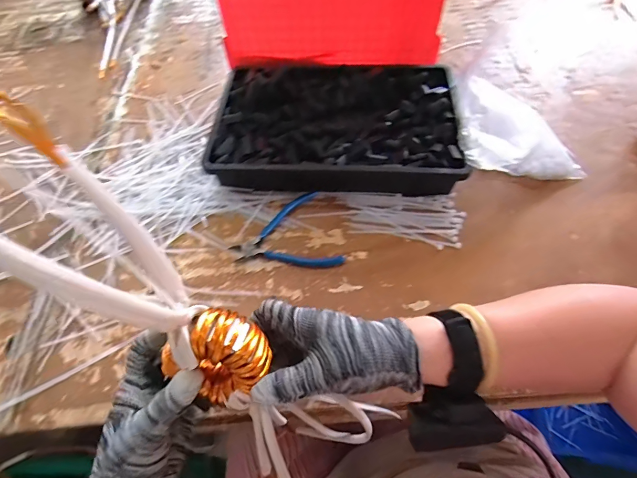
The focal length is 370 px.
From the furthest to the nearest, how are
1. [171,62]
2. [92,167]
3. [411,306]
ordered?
1. [171,62]
2. [92,167]
3. [411,306]

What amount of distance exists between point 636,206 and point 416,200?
0.985 feet

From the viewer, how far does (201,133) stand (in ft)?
2.077

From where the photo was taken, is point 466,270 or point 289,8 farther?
point 289,8

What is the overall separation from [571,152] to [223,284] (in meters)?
0.551

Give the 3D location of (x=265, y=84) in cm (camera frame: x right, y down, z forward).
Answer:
(-8.1, -23.7, 56.8)

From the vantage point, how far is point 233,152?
0.533 m

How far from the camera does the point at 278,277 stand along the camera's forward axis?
48.4 centimetres

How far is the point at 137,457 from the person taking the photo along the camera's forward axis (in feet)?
0.828

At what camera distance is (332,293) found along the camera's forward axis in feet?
1.543

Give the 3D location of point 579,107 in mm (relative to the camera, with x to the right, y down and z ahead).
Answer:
(442, -222, 639)

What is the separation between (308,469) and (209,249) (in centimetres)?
31.9

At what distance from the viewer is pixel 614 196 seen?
1.763ft

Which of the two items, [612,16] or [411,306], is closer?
[411,306]

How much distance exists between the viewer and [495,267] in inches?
19.50

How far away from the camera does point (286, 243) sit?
0.513m

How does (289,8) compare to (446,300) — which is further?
(289,8)

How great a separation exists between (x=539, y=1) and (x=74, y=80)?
1040mm

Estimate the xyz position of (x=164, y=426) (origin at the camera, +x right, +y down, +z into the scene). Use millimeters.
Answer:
(-110, 134, 262)

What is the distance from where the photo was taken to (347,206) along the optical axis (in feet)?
1.785

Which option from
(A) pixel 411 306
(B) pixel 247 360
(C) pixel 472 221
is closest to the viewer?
(B) pixel 247 360

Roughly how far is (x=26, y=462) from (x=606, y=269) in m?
1.013

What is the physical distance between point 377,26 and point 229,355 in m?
0.598
